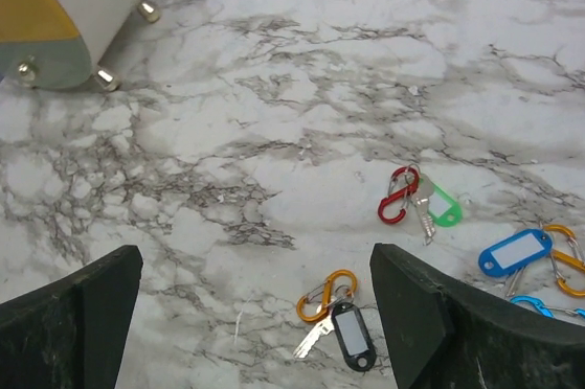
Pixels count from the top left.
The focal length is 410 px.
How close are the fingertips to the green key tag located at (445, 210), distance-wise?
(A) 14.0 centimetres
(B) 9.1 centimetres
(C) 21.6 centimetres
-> C
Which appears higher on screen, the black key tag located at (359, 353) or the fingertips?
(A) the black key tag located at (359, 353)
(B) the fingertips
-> B
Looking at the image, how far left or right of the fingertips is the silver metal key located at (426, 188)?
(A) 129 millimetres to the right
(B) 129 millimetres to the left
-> A
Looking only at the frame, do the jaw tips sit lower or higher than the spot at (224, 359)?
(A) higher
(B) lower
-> A
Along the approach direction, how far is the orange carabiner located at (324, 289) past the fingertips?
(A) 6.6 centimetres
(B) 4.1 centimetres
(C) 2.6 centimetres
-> A
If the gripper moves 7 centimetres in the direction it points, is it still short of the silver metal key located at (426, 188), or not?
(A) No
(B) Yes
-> B
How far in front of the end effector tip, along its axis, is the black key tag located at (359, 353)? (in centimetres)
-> 1.8 centimetres
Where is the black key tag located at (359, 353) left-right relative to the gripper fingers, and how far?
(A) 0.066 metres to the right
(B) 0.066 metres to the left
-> A
